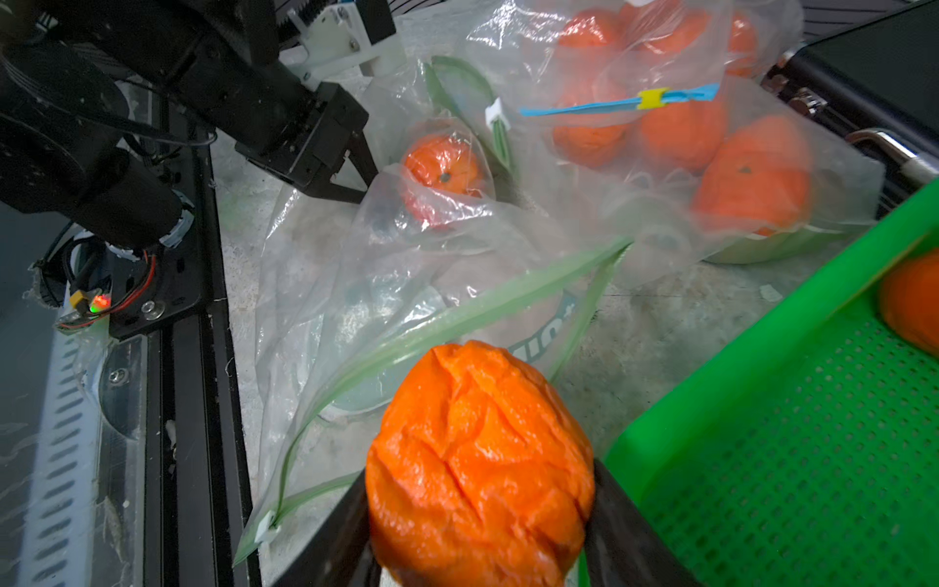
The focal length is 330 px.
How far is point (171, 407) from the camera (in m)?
0.244
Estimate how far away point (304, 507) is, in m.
0.206
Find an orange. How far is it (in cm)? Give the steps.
Position in the image: (480, 453)
Edge pixels: (366, 463), (592, 463)
Span in the image = 592 − 366 = 226 px
Actual span ≈ 5.4 cm
Depth = focal length × actual span / span in the image = 330 × 5.4 / 226 = 7.9 cm
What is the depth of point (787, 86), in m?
0.312
